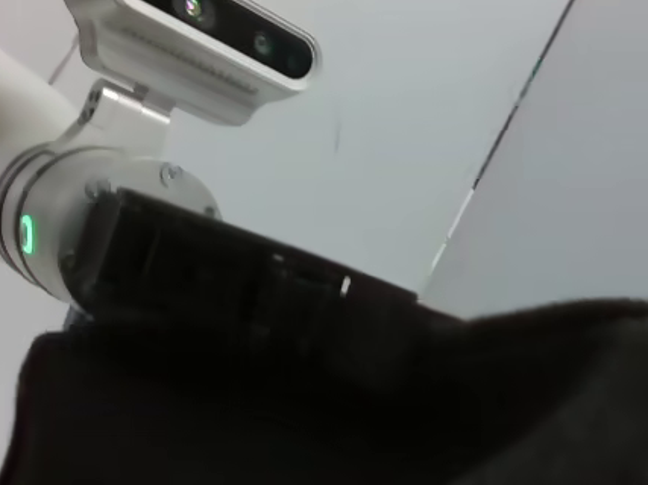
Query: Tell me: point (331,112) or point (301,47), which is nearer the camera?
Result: Point (301,47)
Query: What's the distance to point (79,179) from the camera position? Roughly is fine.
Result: About 32 centimeters
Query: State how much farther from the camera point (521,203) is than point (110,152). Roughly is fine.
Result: About 53 centimeters
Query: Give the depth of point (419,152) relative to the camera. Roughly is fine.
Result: About 89 centimeters
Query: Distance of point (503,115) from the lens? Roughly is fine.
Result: About 93 centimeters
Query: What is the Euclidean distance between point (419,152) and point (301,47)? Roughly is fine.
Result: About 53 centimeters
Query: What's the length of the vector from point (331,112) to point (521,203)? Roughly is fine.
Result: About 20 centimeters
